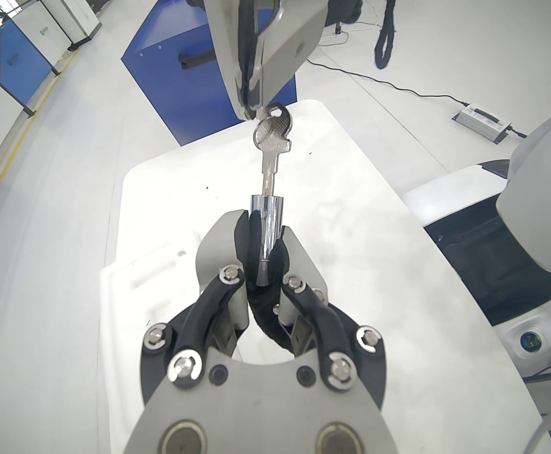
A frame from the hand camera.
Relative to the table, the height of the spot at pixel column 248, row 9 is 32.9 cm.
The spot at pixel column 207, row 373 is 28.2 cm above the table.
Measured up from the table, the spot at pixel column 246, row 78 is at 31.3 cm.
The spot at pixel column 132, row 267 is 2.8 cm above the table.
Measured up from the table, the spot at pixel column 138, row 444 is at 29.1 cm.
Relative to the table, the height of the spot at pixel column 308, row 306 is 26.3 cm.
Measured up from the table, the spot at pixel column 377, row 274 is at 0.0 cm.
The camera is 34.9 cm above the table.
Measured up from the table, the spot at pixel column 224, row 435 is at 28.6 cm.
